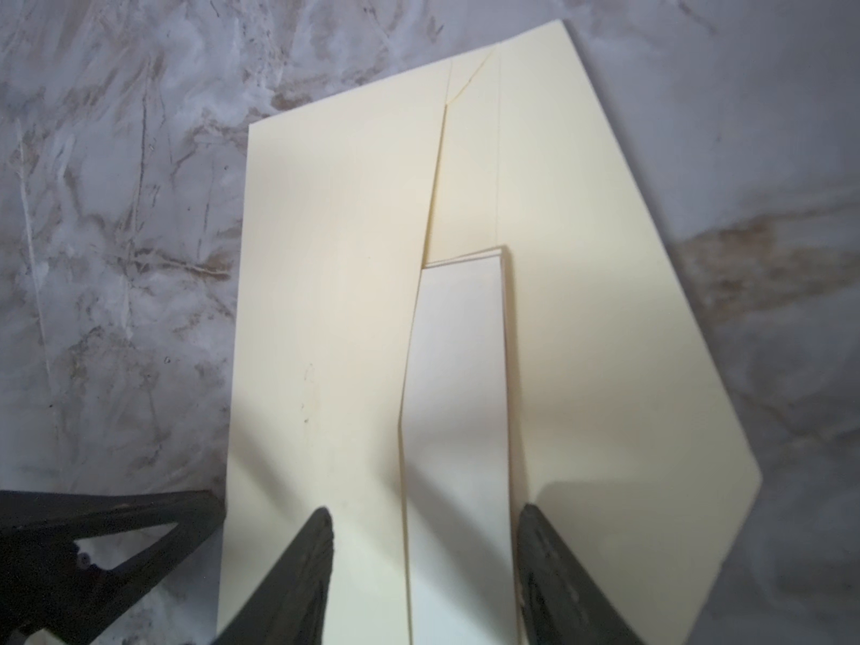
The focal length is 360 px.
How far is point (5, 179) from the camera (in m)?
0.281
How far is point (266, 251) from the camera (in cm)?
14.9
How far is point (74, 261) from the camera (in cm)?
22.2
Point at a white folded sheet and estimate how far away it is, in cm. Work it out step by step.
Pixel: (456, 391)
Endpoints: (402, 451), (509, 447)
Span in pixels = sqrt((509 - 402)**2 + (451 - 447)**2) = 107 px
True span ~ 3.3 cm
Distance = focal length * true span / span in pixels = 360 * 3.3 / 107 = 11.1 cm
